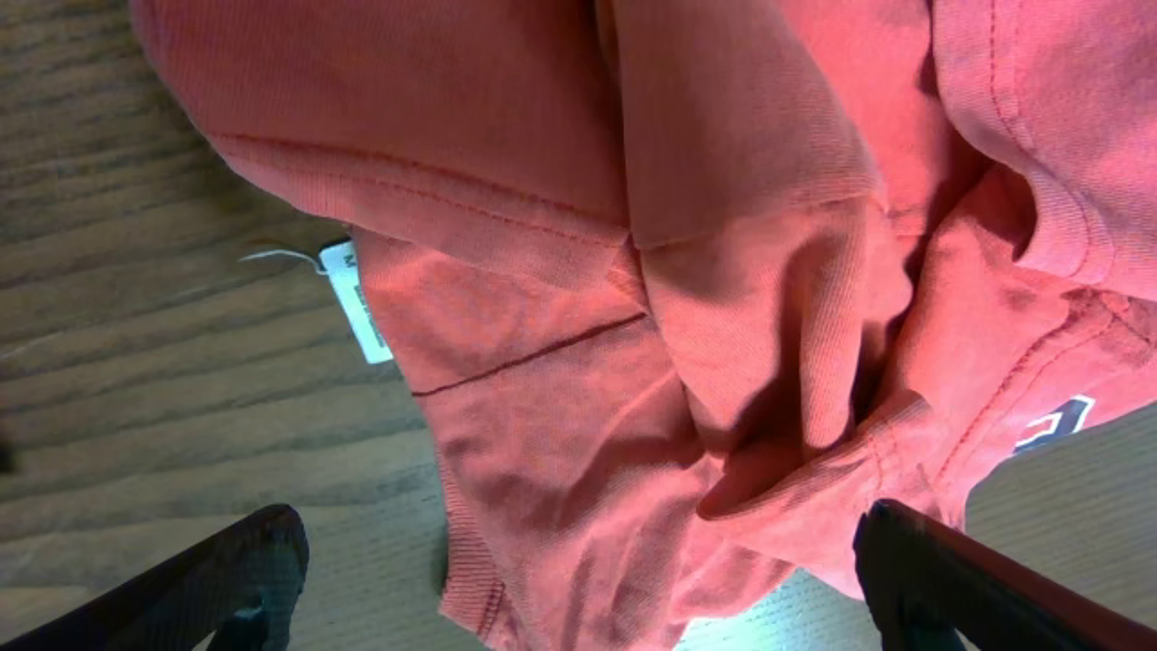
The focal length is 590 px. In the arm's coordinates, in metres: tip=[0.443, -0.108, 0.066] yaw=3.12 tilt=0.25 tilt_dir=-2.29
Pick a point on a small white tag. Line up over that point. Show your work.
Small white tag: at (338, 261)
Spot straight below the gripper: (542, 400)
Gap right in the image ≈ -0.050 m
Gap up in the image ≈ 0.034 m
Image right, in the arm's axes = (cos(yaw), sin(yaw)) = (cos(3.12), sin(3.12)) = (-1.000, 0.022)
Image up, in the arm's axes = (-sin(yaw), cos(yaw)) = (-0.022, -1.000)
Move = gap right × image right + gap up × image up = -0.050 × (-1.000, 0.022) + 0.034 × (-0.022, -1.000) = (0.049, -0.035) m
New position = tip + move = (0.443, -0.108) + (0.049, -0.035) = (0.492, -0.143) m
Length of the move = √(0.049² + (-0.035)²) = 0.060 m
Lined up to begin with (within 0.02 m)? 0.060 ≥ 0.02, so no
